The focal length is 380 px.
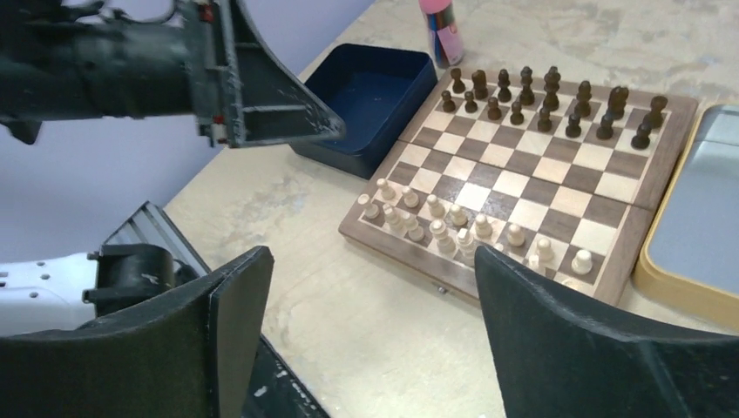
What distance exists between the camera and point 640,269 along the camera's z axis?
12.24 inches

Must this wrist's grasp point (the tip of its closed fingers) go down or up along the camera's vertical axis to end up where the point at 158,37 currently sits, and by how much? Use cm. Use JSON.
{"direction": "up", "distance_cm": 12.0}

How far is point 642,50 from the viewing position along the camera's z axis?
0.462 metres

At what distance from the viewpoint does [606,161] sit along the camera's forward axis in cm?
37.6

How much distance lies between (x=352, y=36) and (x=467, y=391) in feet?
2.059

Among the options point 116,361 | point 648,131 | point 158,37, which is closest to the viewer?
point 116,361

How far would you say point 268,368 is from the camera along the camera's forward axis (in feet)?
1.351

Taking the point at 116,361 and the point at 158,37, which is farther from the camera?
the point at 158,37

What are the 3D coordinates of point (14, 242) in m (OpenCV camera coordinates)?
(-0.527, 0.040, 0.543)

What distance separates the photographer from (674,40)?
1.489 ft

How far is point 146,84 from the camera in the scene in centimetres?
22.1

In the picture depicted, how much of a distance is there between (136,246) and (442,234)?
1.014 feet

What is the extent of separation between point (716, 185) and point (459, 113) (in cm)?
26.9

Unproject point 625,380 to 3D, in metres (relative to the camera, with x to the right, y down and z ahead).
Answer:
(0.040, 0.027, 0.060)

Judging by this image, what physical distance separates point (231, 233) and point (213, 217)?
2.22 inches

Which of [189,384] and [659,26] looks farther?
[659,26]

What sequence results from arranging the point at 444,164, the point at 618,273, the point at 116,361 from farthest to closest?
1. the point at 444,164
2. the point at 618,273
3. the point at 116,361

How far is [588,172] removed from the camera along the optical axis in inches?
14.84

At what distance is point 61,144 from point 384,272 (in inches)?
19.45

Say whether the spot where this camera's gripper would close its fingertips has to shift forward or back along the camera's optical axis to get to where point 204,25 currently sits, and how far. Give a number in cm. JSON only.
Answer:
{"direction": "forward", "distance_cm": 6.4}

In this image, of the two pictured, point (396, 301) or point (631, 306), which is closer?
point (631, 306)

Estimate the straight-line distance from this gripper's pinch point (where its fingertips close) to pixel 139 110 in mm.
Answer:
183

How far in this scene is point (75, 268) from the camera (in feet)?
1.122

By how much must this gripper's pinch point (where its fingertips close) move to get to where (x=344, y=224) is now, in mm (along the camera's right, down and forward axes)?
(-37, -4, 302)

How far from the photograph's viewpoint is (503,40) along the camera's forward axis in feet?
1.829

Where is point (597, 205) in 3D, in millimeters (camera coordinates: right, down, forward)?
(210, -10, 357)

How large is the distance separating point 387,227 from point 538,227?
0.158 metres
